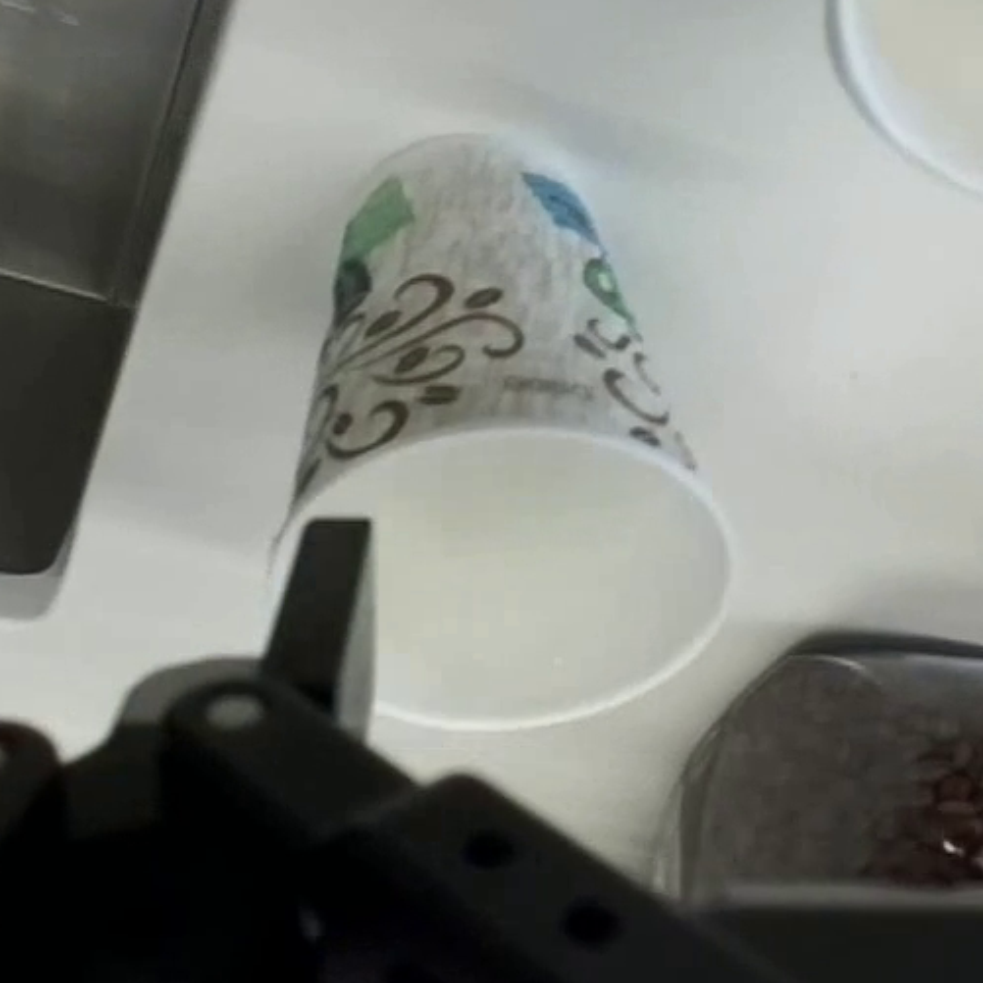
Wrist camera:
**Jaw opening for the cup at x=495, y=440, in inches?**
2.9 in.

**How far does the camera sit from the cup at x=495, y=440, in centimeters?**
23.7 cm.

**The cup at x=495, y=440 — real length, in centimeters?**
12.1 cm.

